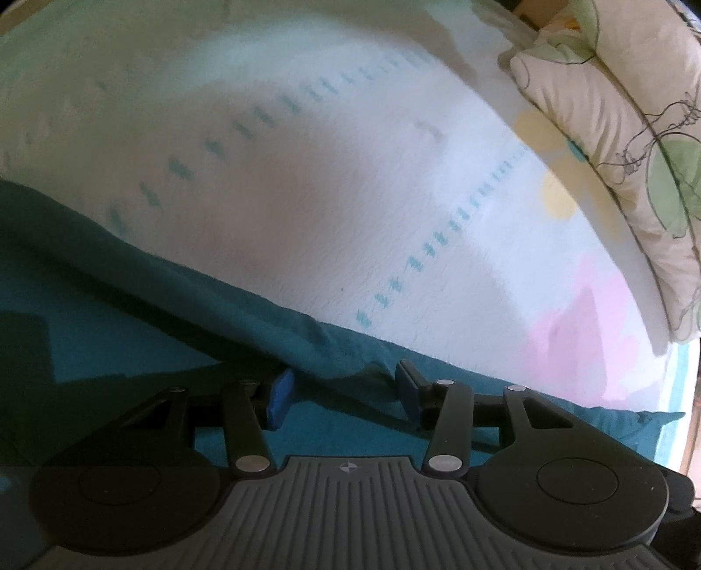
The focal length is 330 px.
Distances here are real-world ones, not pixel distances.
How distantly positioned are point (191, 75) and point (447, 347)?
0.911 ft

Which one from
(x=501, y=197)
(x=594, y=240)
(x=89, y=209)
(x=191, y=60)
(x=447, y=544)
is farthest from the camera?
(x=594, y=240)

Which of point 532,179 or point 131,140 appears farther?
point 532,179

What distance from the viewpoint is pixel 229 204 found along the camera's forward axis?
0.180 meters

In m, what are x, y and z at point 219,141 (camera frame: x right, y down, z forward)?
(-0.083, -0.098, 0.187)

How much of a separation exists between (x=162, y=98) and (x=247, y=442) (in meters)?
0.236

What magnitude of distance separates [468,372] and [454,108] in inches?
9.73

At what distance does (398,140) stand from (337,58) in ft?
0.345

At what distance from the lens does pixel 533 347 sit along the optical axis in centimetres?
23.2

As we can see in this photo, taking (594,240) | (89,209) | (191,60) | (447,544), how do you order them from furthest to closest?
(594,240) → (191,60) → (89,209) → (447,544)

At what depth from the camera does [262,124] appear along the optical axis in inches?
7.87

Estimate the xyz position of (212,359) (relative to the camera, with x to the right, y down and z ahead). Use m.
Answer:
(-0.064, 0.033, 0.146)

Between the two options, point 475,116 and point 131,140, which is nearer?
point 131,140

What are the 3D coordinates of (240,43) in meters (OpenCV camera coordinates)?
(-0.092, -0.218, 0.213)

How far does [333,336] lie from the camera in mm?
157

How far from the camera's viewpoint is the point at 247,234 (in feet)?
0.589

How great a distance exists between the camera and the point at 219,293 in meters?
0.147

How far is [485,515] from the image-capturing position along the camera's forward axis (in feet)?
0.144

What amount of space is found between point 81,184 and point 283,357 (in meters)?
0.173

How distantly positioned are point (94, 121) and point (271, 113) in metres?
0.137

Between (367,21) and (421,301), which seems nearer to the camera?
(421,301)

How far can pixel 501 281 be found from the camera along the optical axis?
235 millimetres

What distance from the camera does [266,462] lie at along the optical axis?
60mm
